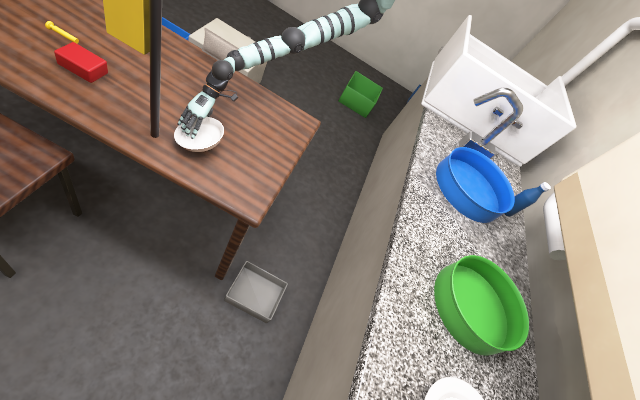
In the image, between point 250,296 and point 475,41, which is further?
point 475,41

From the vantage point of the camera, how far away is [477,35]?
3.038 m

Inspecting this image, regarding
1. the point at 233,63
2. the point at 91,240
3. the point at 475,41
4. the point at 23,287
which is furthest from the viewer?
the point at 475,41

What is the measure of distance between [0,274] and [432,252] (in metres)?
1.796

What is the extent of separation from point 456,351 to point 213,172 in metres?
1.037

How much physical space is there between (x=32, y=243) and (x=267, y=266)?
109.9cm

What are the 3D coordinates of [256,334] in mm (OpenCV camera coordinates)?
(-323, 684, 1681)

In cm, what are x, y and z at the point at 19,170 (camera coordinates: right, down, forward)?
(-109.3, -10.7, 120.2)

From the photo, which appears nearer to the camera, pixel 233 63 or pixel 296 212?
pixel 233 63

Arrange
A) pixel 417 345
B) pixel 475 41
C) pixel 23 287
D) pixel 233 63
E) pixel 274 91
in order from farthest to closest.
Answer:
pixel 274 91 > pixel 475 41 > pixel 23 287 > pixel 233 63 > pixel 417 345

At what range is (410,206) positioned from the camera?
1337 millimetres

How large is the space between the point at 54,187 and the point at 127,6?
4.131 ft

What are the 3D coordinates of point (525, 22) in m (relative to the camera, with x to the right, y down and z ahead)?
(1.771, -1.530, 2.849)

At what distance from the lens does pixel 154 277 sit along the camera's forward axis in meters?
1.635

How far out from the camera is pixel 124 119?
3.956ft

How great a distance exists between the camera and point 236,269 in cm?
181.8

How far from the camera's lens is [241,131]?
1.396 m

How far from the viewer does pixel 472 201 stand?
1379mm

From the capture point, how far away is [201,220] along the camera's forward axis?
1888mm

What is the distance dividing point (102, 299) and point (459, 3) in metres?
3.418

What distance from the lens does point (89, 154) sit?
72.26 inches

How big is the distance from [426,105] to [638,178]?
106.4 centimetres
